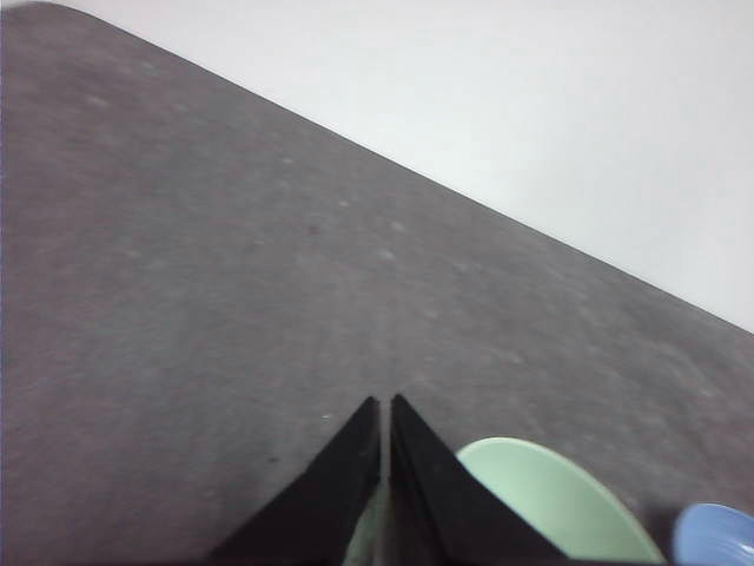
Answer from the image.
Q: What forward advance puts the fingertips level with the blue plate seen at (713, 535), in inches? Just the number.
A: 7.6
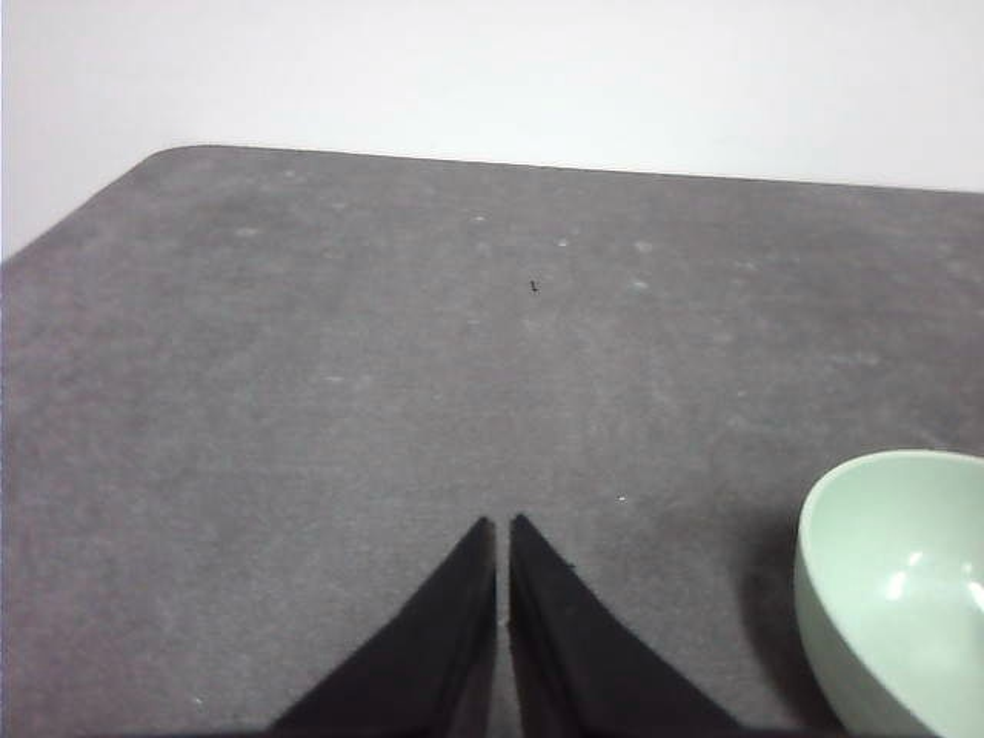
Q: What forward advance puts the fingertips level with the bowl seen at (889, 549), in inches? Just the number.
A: 4.6
